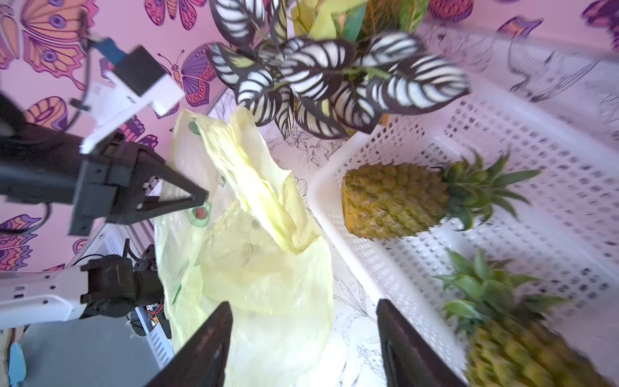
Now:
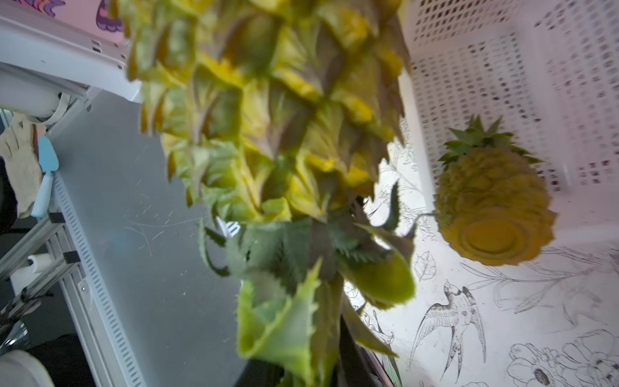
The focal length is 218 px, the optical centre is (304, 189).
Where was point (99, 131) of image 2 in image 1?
[68, 323]
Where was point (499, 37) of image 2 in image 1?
[424, 149]
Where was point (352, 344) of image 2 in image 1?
on the gripper
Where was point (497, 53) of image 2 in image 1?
[428, 164]
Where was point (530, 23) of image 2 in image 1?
[446, 133]
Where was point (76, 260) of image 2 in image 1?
out of view
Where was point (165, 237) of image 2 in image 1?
out of view
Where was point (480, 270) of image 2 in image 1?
out of view
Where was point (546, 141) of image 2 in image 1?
[523, 248]
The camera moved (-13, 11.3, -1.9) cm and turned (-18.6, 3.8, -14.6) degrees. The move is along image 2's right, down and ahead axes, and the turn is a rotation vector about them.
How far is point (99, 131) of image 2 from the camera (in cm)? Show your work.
Same point in image 1: (68, 323)
Lens distortion: small, but non-square pixels can throw off triangulation
Depth ≈ 56.9 cm
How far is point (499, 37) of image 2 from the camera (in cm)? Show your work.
Same point in image 1: (424, 149)
Lens distortion: small, but non-square pixels can throw off triangulation
Depth ≈ 37.2 cm
